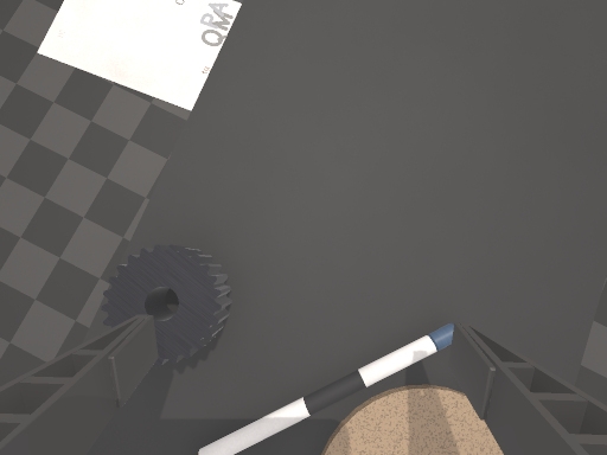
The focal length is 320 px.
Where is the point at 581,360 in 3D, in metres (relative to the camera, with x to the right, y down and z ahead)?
(0.121, 0.058, 0.139)

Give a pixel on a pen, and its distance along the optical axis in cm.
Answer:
(331, 393), 12.9 cm

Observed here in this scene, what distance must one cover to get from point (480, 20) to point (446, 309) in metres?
0.141

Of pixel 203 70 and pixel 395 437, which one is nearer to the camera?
pixel 395 437

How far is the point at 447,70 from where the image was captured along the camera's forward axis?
0.504 feet

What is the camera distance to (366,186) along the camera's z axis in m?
0.147

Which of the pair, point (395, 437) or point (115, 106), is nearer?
point (395, 437)

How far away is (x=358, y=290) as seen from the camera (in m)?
0.141

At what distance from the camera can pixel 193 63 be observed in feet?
0.505

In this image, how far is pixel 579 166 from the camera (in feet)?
0.489

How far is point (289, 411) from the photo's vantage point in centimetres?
12.9

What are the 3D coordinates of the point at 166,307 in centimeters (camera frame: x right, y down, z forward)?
(-5.9, 3.5, 13.8)

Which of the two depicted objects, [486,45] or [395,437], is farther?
[486,45]

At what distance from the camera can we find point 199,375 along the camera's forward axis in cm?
13.6

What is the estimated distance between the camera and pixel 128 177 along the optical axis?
147 mm

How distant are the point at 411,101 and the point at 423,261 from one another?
0.249 feet

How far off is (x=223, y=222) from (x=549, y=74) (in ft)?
0.562

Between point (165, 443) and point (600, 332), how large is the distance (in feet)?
0.642
